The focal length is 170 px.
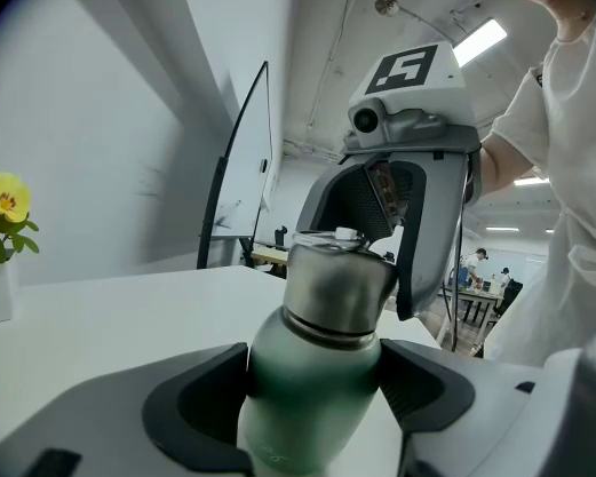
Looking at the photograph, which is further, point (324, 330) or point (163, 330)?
point (163, 330)

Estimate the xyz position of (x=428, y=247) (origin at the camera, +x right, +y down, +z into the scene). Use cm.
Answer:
(5.7, 0.3, 6.3)

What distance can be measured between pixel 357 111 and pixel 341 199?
0.068 meters

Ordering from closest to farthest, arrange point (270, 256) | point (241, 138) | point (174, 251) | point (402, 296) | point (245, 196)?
point (402, 296) → point (241, 138) → point (174, 251) → point (245, 196) → point (270, 256)

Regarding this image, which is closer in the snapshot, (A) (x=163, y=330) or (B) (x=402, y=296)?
(B) (x=402, y=296)

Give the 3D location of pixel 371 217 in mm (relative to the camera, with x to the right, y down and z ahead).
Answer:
(68, -20, 153)

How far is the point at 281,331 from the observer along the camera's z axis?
0.263ft

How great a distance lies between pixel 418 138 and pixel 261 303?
1.183ft

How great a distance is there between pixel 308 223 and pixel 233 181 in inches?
33.63

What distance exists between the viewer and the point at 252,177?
1273mm

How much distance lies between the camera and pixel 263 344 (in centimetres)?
8.2

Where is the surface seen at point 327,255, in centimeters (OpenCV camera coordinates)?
(1.3, 0.7, 7.4)

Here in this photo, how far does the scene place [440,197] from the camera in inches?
2.71

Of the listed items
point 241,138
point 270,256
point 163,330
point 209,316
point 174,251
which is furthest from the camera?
point 270,256

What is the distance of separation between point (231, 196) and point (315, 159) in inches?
200.22

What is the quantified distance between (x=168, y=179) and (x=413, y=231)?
1047mm

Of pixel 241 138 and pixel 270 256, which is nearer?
pixel 241 138

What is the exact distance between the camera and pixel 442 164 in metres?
0.076

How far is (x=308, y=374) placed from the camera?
0.066 metres

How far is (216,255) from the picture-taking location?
72.65 inches

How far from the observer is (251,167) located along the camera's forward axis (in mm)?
1141

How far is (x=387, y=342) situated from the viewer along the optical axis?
0.282 feet

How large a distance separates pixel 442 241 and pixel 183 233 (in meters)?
1.272
